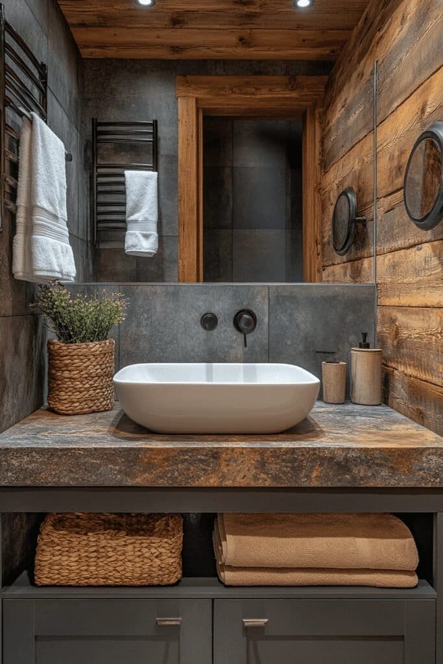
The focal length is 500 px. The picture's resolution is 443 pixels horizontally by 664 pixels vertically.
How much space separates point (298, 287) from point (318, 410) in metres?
0.46

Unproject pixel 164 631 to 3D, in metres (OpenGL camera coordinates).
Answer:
(-0.14, -0.75, -1.27)

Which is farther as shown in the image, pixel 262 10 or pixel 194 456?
pixel 262 10

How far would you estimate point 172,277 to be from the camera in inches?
71.2

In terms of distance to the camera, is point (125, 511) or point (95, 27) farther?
point (95, 27)

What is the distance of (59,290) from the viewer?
1.62 meters

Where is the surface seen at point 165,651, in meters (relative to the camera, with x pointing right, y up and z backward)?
(-0.14, -0.80, -1.27)

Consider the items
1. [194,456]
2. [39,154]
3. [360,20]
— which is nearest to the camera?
[194,456]

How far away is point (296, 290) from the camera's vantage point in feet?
5.97

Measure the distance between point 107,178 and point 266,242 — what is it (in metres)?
0.61

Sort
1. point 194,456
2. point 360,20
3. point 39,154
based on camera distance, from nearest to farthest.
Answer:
point 194,456 → point 39,154 → point 360,20

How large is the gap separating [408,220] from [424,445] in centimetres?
69

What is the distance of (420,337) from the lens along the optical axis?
147 cm

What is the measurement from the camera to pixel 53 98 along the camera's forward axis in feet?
5.64

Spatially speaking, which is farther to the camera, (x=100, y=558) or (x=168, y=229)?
(x=168, y=229)

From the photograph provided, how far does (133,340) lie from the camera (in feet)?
6.00

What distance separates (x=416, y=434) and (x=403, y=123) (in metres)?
0.94

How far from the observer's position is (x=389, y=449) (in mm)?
1216

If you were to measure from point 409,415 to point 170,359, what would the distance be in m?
0.83

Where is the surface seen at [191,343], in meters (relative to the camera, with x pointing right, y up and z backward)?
(-0.11, -0.04, -1.82)

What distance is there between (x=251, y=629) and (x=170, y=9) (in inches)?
77.2

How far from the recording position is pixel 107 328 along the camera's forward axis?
5.38ft

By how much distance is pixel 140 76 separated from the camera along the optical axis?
1.79m
